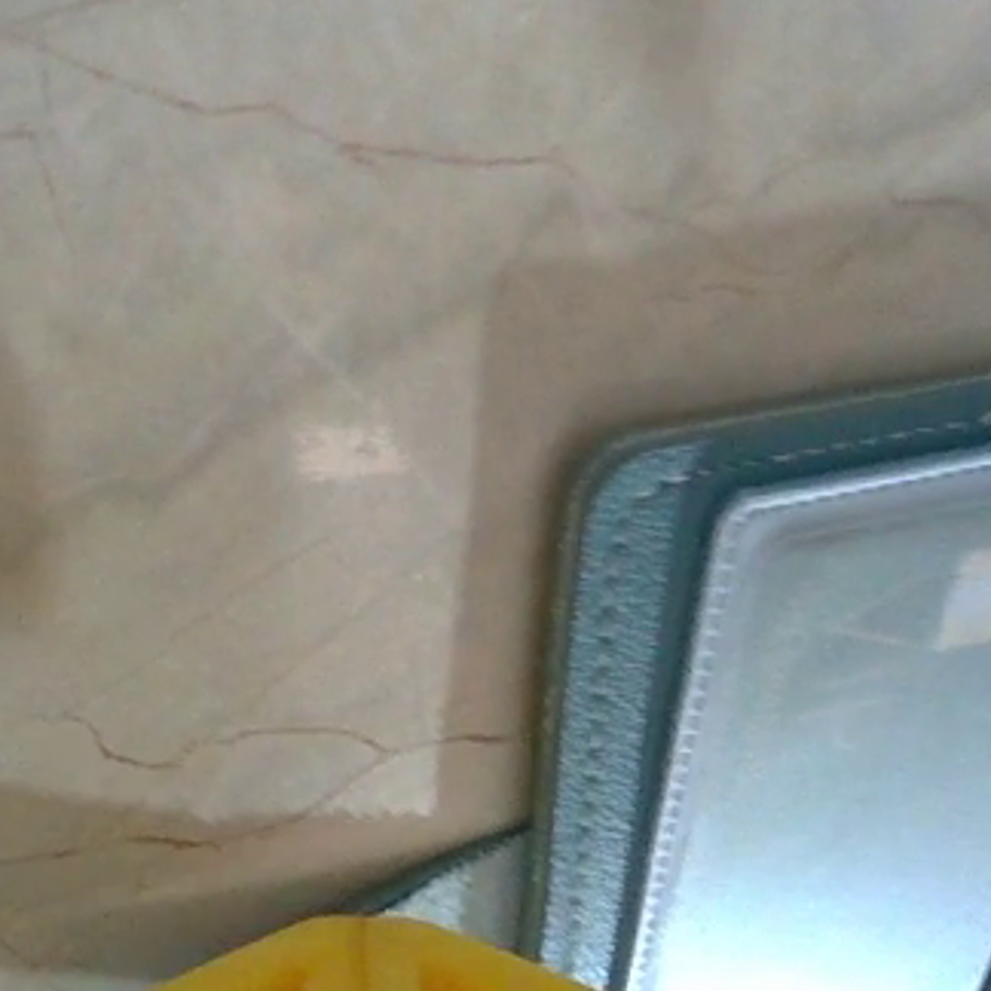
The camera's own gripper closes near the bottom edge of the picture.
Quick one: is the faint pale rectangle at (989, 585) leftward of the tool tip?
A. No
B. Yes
A. No
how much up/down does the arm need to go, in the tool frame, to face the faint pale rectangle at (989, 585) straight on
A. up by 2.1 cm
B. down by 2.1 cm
A. up by 2.1 cm
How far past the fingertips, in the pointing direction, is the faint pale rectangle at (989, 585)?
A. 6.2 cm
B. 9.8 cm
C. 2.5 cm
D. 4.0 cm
C. 2.5 cm
